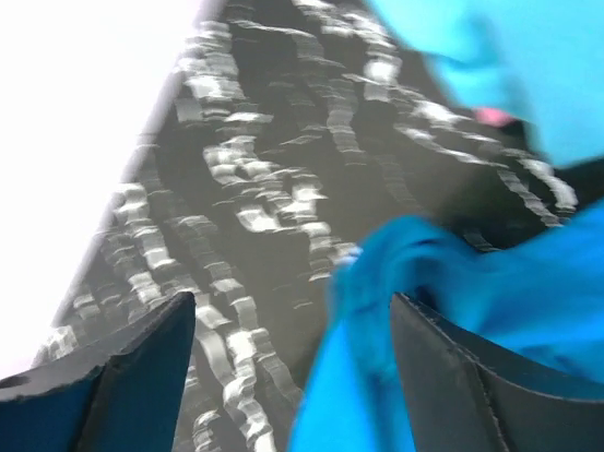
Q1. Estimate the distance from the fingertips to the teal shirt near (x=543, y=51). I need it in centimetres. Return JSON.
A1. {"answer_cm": 11.3}

